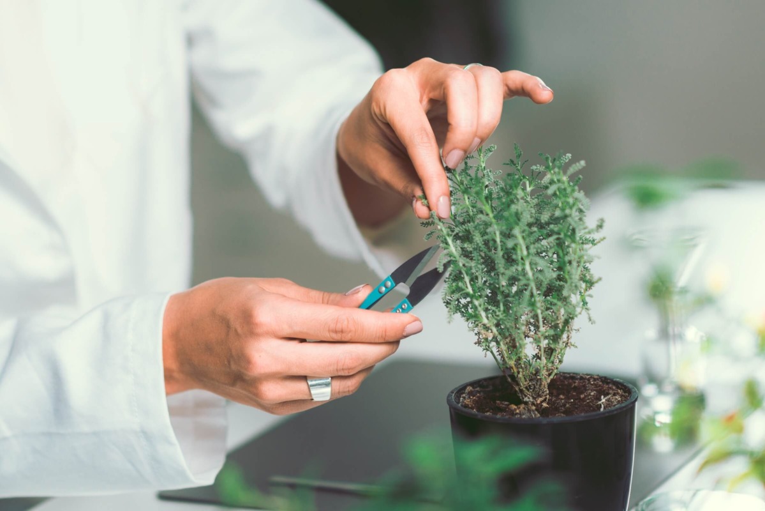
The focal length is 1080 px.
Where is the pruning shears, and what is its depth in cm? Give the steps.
Position in the image: (410, 280)
Edge pixels: (360, 308), (448, 262)
Size in the image = sqrt((448 - 360)**2 + (308 - 262)**2) = 99 px
Physical size ~ 5.8 cm
Depth = focal length * physical size / size in the image = 1080 * 5.8 / 99 = 63.3 cm
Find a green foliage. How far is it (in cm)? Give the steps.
Position in the image: (519, 262)
Edge pixels: (517, 147), (535, 409)
Size in the image = sqrt((535 - 517)**2 + (409 - 147)**2) = 263 px
Physical size ~ 14.0 cm
Depth = focal length * physical size / size in the image = 1080 * 14.0 / 263 = 57.5 cm
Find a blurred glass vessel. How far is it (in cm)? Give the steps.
Position in the image: (671, 341)
Edge pixels: (669, 227), (671, 449)
Size in the image = sqrt((671 - 669)**2 + (449 - 227)**2) = 222 px
Physical size ~ 17.7 cm
Depth = focal length * physical size / size in the image = 1080 * 17.7 / 222 = 86.1 cm
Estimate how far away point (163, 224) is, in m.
1.059
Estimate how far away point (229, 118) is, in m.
1.137
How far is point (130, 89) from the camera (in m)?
1.027
